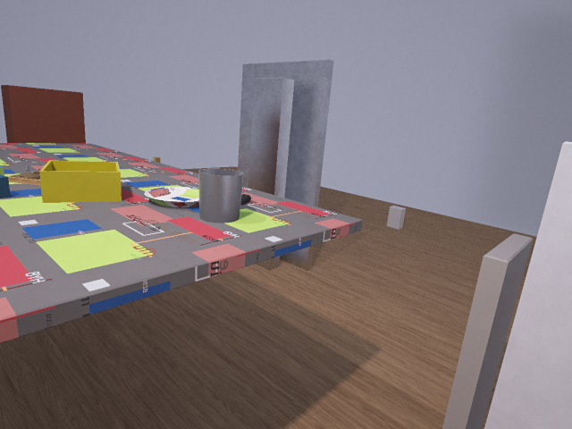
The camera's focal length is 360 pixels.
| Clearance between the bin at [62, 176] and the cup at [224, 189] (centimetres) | 21.9 |
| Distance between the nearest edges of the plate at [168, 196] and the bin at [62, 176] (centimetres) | 5.4 |
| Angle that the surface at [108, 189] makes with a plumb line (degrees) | 0 |
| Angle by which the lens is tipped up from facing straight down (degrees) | 75 |
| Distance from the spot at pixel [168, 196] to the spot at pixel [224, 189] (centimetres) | 27.3 |
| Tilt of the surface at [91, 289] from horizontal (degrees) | 2 |
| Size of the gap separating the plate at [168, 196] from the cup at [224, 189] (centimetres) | 3.7 |
